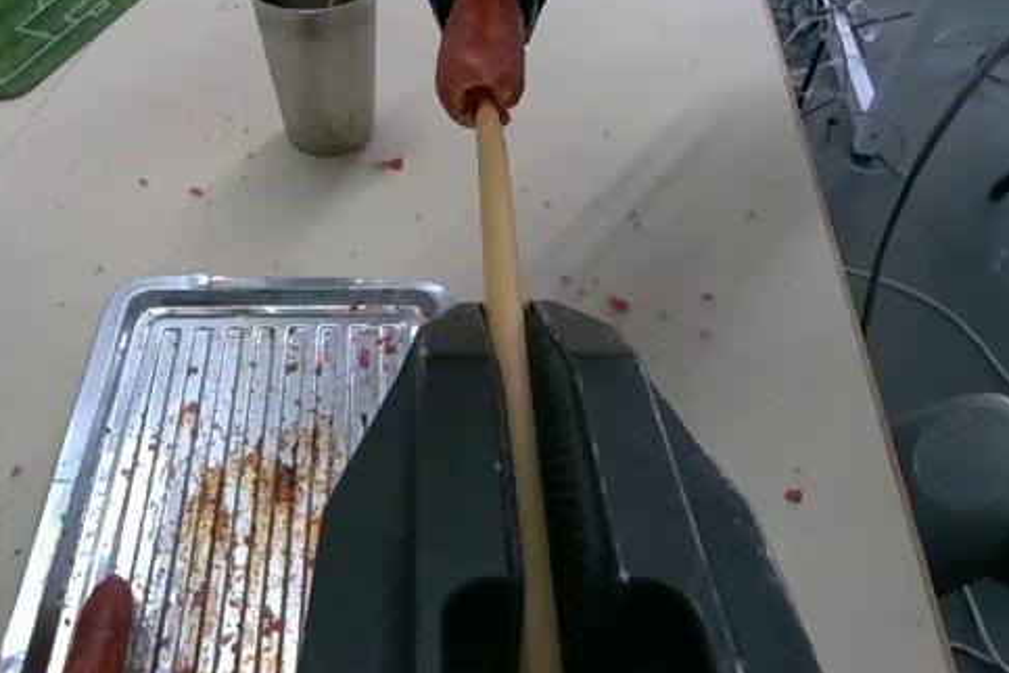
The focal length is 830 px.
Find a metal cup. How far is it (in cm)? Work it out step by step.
Pixel: (316, 47)
Edge pixels: (266, 53), (374, 53)
Span in the image = 374 - 266 = 108 px
Actual span ≈ 4.9 cm
Distance = focal length × actual span / span in the image = 830 × 4.9 / 108 = 37.7 cm
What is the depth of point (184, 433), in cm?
28.2
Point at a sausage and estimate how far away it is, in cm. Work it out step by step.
Pixel: (479, 65)
Edge pixels: (448, 16), (521, 16)
Span in the image = 521 - 448 = 73 px
Actual span ≈ 1.3 cm
Distance = focal length × actual span / span in the image = 830 × 1.3 / 73 = 14.8 cm
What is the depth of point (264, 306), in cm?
32.4
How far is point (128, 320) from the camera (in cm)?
31.5
